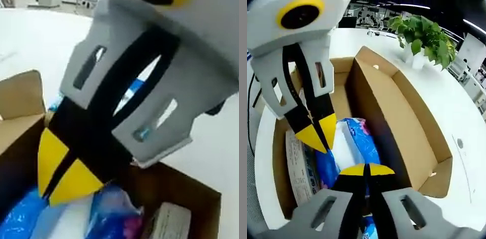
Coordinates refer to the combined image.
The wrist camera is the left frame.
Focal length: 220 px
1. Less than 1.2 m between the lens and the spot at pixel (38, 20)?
Yes
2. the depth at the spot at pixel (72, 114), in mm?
112 mm
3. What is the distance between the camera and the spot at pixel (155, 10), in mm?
75 mm
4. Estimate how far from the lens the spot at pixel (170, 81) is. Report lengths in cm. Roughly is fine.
10 cm
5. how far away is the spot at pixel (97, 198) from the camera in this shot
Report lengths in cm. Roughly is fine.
14 cm
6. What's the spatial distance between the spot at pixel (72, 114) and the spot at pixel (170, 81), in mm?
53 mm
